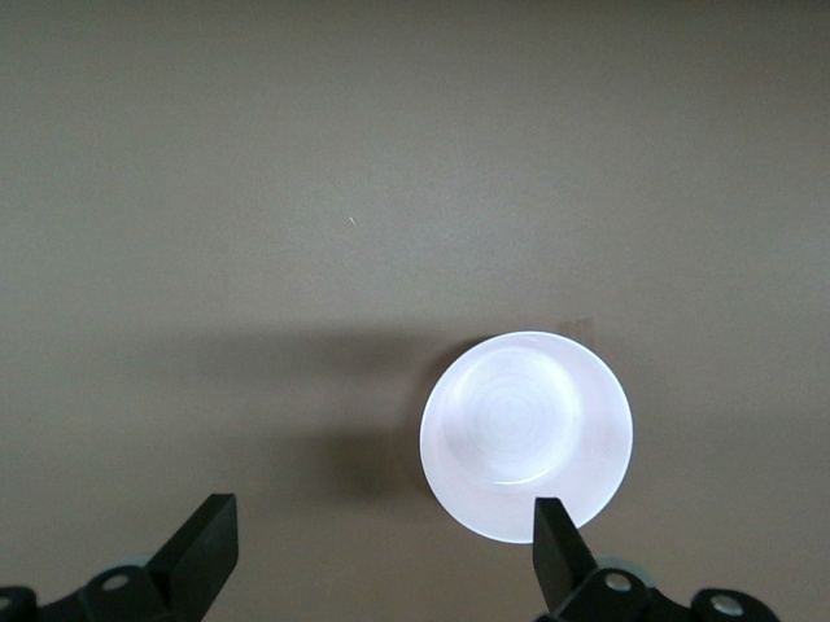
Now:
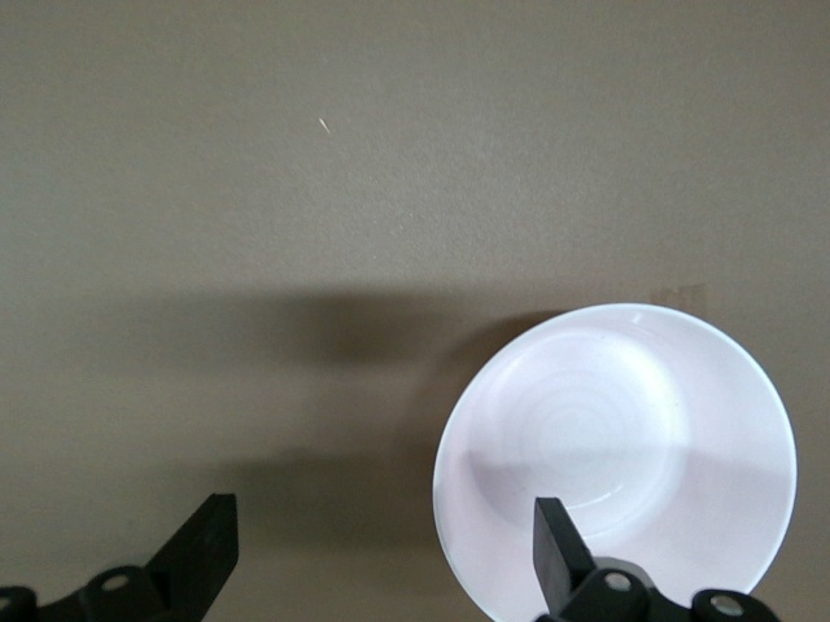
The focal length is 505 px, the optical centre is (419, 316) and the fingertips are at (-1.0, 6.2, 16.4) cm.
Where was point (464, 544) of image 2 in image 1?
[446, 488]
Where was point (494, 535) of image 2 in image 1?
[461, 479]
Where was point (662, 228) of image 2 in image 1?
[564, 283]
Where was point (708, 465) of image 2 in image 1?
[592, 433]
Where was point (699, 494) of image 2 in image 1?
[587, 450]
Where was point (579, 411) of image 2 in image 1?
[513, 399]
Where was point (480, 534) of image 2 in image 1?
[452, 477]
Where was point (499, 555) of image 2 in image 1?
[469, 494]
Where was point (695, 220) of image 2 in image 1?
[586, 278]
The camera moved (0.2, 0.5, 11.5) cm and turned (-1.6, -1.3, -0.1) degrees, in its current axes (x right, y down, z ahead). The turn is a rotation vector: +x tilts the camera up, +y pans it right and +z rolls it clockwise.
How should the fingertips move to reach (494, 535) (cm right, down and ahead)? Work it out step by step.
Same point in image 1: (461, 479)
Lens distortion: small
With the camera's turn undone = (461, 479) rotated by (1.6, 1.3, 0.1) degrees = (472, 464)
Parallax in y = 464 - 535 = -71 px
Pixels from centre = 464 - 316 = 148 px
Depth = (focal length · move down - pixels from centre · move ahead) / parallax = (505 · 0.5 - 148 · 11.5) / (-71) = (252.5 - 1702) / (-71) = -1449.5 / (-71) = 20.4 cm
Right of the camera = (x - centre x) · depth / focal length = (494 - 419) · 20.4 / 505 = 3.0 cm
Down from the camera = (y - centre y) · depth / focal length = (535 - 316) · 20.4 / 505 = 8.8 cm
From the fingertips = (right, down, depth) - fingertips = (3.0, 8.8, 20.4) - (-1.0, 6.2, 16.4) = (4.0, 2.6, 4.0) cm
Between the fingers? no
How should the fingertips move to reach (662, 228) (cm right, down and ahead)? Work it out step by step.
Same point in image 1: (564, 283)
Lens distortion: small
With the camera's turn undone = (564, 283) rotated by (1.6, 1.3, 0.1) degrees = (577, 269)
Parallax in x = 577 - 662 = -85 px
Pixels from centre = 577 - 419 = 158 px
Depth = (focal length · move right - pixels from centre · move ahead) / parallax = (505 · 0.2 - 158 · 11.5) / (-85) = (101 - 1817) / (-85) = -1716 / (-85) = 20.2 cm
Right of the camera = (x - centre x) · depth / focal length = (662 - 419) · 20.2 / 505 = 9.7 cm
Down from the camera = (y - centre y) · depth / focal length = (228 - 316) · 20.2 / 505 = -3.5 cm
From the fingertips = (right, down, depth) - fingertips = (9.7, -3.5, 20.2) - (-1.0, 6.2, 16.4) = (10.7, -9.7, 3.8) cm
Between the fingers? no
